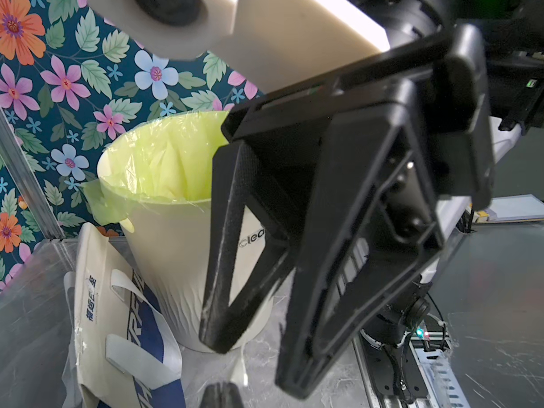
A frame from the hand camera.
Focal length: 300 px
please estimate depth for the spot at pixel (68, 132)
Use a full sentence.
The photo places the spot at pixel (68, 132) at a depth of 24.2 inches.
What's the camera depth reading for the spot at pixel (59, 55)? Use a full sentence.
From where the picture was taken, the spot at pixel (59, 55) is about 21.3 inches away.
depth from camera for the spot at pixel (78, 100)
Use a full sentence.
The spot at pixel (78, 100) appears at a camera distance of 23.0 inches.
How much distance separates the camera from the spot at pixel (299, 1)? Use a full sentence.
Judging by eye, the spot at pixel (299, 1) is 4.3 inches from the camera.
